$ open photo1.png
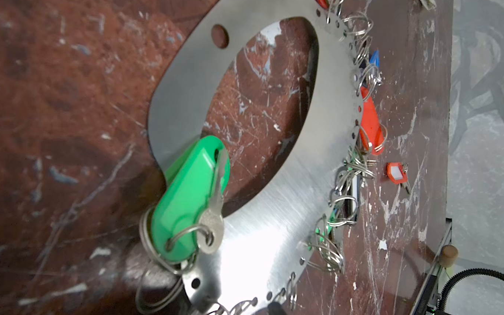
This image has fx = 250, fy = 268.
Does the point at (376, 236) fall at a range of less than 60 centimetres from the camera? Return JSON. {"value": true}
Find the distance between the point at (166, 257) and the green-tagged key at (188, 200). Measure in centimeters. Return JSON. {"value_cm": 2}
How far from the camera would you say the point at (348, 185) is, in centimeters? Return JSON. {"value_cm": 18}
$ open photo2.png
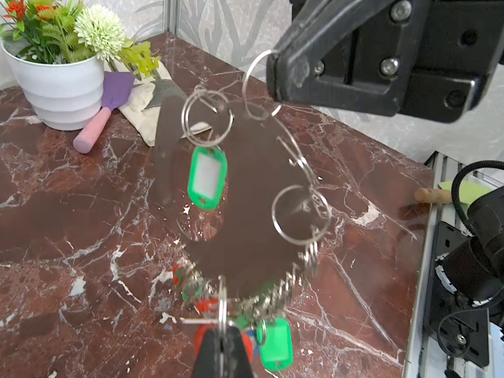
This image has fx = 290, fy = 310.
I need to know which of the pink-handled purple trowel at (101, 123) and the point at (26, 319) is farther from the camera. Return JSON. {"value": "pink-handled purple trowel at (101, 123)"}
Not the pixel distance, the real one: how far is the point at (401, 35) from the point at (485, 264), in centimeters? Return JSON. {"value_cm": 36}
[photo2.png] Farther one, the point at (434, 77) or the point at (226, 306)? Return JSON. {"value": "point at (434, 77)"}
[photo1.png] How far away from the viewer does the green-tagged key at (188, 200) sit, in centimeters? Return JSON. {"value_cm": 8}
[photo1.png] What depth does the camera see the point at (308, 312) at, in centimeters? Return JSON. {"value_cm": 17}
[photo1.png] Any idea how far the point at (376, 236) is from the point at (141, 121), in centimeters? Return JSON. {"value_cm": 25}
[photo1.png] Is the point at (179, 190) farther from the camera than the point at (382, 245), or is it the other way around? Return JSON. {"value": "point at (382, 245)"}
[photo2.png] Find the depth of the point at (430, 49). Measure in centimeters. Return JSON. {"value_cm": 14}
